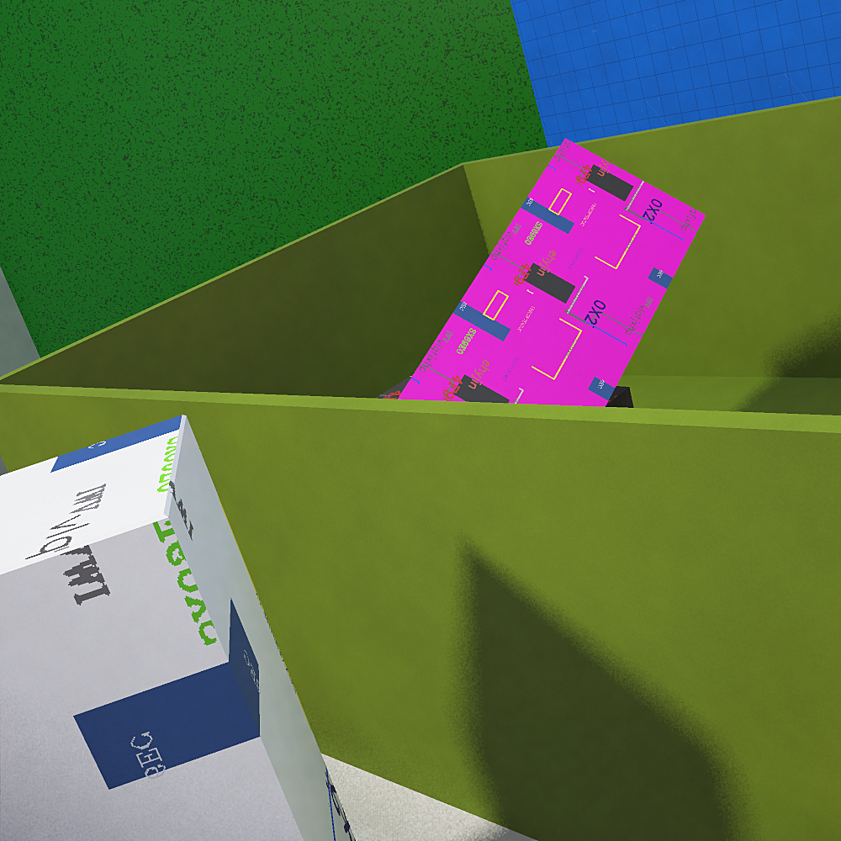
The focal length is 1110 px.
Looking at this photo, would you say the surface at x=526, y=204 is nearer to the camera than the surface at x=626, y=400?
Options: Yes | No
Yes
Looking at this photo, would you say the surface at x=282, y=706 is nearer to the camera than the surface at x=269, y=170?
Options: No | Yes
Yes
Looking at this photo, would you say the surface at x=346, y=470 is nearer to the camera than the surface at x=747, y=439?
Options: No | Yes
No
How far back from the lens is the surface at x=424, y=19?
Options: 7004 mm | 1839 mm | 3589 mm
3589 mm
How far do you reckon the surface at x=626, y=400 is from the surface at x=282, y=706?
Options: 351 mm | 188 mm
351 mm
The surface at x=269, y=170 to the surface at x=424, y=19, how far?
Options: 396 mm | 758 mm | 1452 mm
758 mm
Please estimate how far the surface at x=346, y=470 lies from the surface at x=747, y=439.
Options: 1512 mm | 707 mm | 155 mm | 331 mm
155 mm
